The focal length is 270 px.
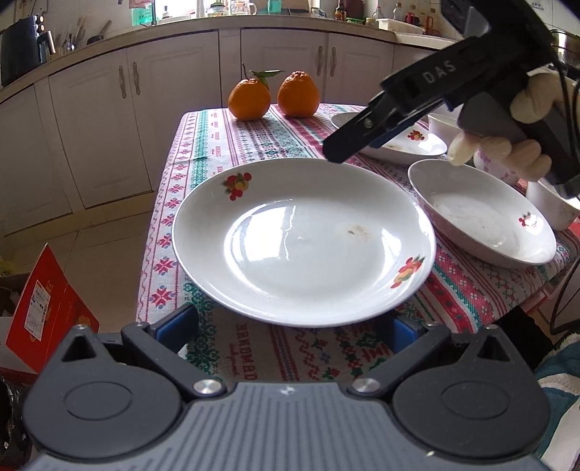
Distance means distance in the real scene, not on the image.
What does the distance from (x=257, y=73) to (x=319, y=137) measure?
0.181 m

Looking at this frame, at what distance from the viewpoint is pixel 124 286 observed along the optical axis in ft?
2.860

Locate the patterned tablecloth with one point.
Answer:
(218,145)

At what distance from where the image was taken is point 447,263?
193mm

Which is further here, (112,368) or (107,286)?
(107,286)

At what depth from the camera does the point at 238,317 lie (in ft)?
0.500

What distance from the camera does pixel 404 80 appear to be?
10.3 centimetres

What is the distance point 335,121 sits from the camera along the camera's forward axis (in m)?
0.368

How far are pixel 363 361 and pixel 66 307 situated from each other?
77.2 centimetres

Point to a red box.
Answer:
[44, 312]

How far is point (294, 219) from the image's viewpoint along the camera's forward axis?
222 millimetres

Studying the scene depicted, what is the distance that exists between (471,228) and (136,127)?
45.77 inches

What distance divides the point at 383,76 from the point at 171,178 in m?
1.269

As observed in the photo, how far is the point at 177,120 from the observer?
97.1 centimetres

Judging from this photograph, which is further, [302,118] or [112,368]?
[302,118]

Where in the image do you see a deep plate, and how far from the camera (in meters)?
(482,217), 0.240 meters

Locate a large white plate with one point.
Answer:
(301, 246)

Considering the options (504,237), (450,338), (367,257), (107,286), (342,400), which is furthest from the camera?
(107,286)

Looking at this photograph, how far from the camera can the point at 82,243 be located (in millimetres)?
1017

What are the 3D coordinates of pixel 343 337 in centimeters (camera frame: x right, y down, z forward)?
(3.2, 5.3, 14.4)

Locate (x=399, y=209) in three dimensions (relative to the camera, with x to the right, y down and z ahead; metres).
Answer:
(0.090, -0.027, 0.203)
